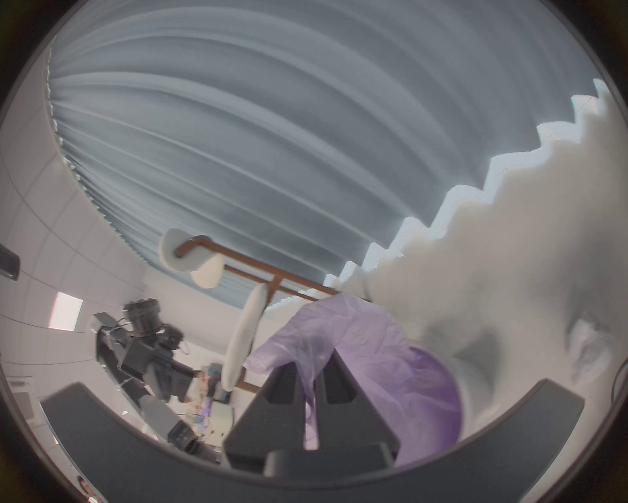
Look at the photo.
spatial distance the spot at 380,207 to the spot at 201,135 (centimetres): 65.7
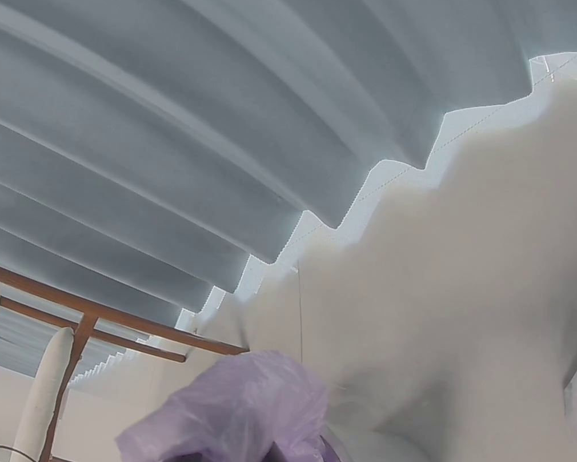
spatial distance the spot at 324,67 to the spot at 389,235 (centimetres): 31.2
